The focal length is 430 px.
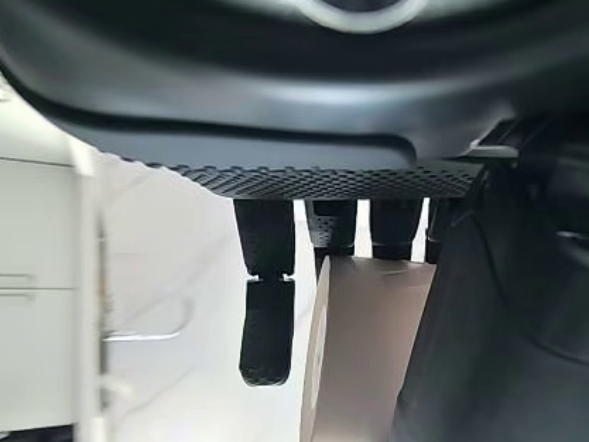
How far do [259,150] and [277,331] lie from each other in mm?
101

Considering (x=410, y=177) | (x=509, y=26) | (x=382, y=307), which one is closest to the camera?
(x=509, y=26)

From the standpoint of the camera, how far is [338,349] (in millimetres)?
120

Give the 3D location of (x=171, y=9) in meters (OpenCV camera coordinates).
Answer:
(-0.014, -0.025, 0.057)

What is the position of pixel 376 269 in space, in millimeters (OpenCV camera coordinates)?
(27, 16, 139)

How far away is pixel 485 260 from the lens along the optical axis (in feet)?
0.20

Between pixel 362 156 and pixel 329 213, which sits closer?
pixel 362 156

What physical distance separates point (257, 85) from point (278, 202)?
94 mm

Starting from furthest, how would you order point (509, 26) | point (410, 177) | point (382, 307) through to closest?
point (382, 307)
point (410, 177)
point (509, 26)

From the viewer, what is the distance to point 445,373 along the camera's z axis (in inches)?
2.74

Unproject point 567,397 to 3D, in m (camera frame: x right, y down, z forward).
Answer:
(0.040, 0.026, 0.055)

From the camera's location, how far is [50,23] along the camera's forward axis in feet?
0.19

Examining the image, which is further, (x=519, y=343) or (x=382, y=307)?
(x=382, y=307)

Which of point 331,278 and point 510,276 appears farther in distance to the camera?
point 331,278

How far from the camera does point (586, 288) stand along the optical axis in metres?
0.05

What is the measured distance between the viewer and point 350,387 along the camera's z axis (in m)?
0.11

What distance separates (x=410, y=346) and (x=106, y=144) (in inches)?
3.57

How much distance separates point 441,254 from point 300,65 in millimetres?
40

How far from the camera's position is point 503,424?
6.1cm

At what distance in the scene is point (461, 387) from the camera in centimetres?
6.7

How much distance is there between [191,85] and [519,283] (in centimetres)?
5.1

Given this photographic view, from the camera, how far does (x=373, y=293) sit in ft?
0.43
